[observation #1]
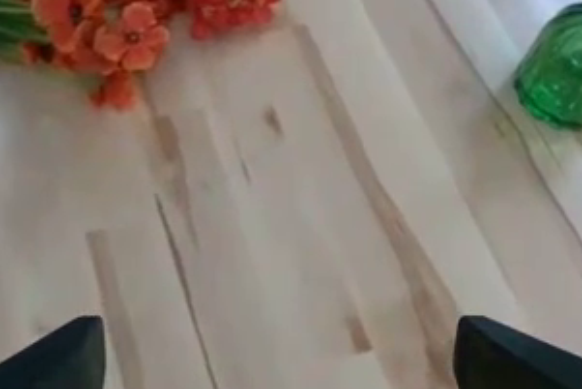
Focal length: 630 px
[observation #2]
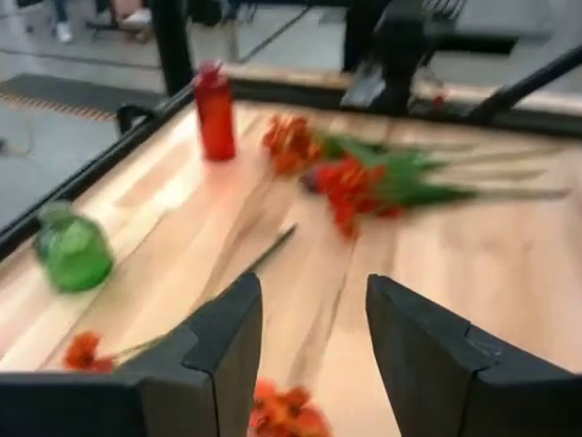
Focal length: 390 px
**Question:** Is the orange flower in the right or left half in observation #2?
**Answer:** left

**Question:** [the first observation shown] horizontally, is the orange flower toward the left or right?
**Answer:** left

